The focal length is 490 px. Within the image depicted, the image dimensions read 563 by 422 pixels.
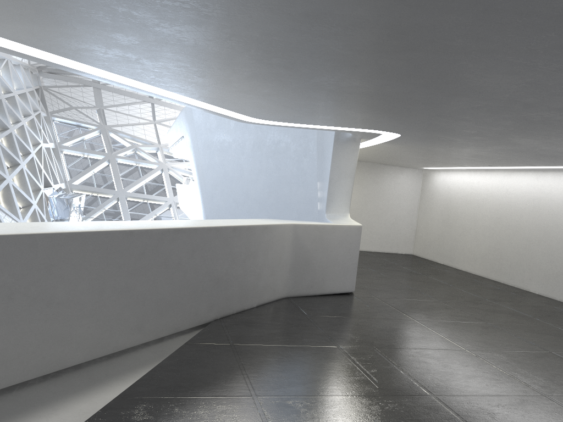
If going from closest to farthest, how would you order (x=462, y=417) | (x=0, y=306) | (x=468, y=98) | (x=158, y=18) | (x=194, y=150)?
(x=158, y=18) → (x=0, y=306) → (x=462, y=417) → (x=468, y=98) → (x=194, y=150)

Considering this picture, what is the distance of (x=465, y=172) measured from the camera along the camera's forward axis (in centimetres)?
1894

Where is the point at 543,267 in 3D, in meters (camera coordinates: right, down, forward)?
(8.01, 1.72, 14.91)

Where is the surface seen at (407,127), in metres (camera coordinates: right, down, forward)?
(2.49, -1.65, 9.63)

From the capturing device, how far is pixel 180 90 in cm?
750

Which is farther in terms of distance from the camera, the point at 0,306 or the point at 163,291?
the point at 163,291

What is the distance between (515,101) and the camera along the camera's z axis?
639 centimetres

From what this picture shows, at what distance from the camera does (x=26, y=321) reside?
17.7ft

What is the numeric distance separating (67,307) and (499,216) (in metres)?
15.1

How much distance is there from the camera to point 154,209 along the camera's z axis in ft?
159

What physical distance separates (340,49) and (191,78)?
2.50m

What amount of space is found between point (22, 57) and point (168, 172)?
44855 mm

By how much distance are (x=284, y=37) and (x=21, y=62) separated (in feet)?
151

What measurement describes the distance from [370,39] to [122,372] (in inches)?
194

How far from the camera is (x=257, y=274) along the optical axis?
9.66 metres

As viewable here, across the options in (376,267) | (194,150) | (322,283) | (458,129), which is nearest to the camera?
(458,129)

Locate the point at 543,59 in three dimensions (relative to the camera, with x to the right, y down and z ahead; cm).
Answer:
(247, -143, 460)

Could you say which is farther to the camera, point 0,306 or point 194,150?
point 194,150

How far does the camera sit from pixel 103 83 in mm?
50582

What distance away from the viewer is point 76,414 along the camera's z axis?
16.6 ft

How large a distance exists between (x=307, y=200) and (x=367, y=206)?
209 inches

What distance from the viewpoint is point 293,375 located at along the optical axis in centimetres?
647

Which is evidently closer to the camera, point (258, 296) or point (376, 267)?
point (258, 296)
